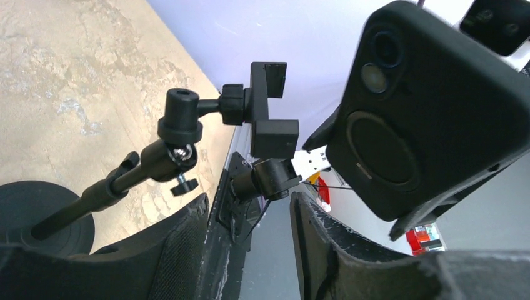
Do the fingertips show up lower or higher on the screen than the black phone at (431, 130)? lower
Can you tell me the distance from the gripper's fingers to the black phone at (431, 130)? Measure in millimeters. 91 mm
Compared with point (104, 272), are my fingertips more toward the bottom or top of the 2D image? top
